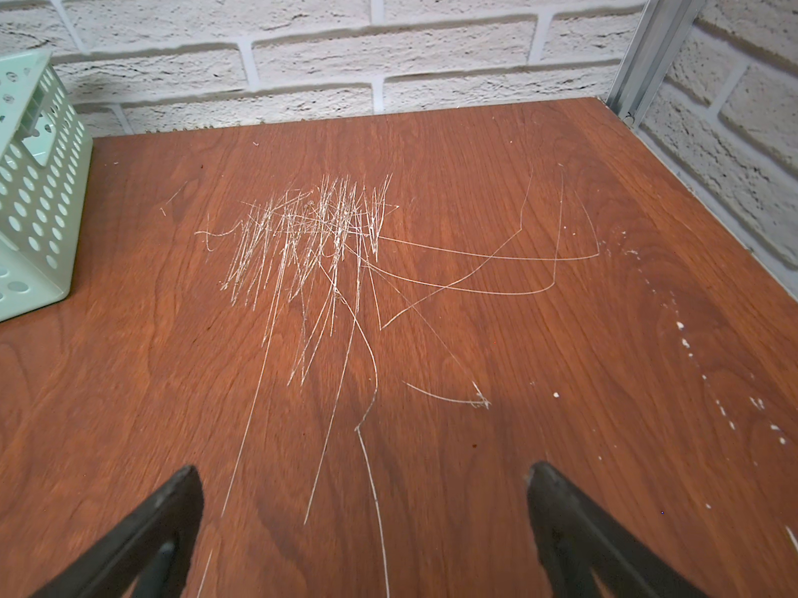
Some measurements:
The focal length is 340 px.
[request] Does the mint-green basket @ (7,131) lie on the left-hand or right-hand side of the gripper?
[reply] I'm going with left.
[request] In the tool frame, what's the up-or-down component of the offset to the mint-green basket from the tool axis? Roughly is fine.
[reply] Should be 0.08 m up.
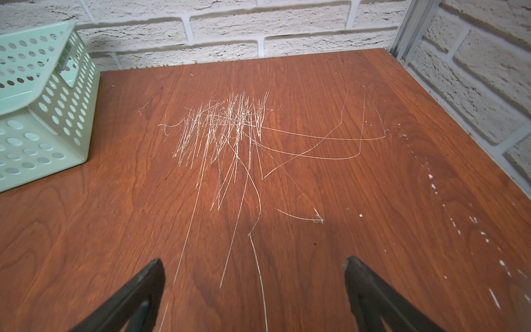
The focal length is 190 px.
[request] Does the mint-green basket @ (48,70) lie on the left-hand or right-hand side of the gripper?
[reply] I'm going with left.
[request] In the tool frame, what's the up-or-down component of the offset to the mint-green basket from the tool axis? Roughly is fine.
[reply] Should be 0.08 m up.
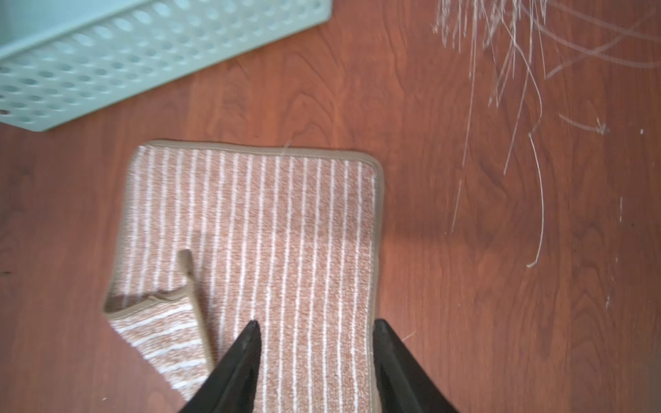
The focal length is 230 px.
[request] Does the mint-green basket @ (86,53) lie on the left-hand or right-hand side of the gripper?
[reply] I'm going with left.
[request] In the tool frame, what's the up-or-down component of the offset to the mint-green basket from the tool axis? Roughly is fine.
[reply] Should be 0.11 m up.
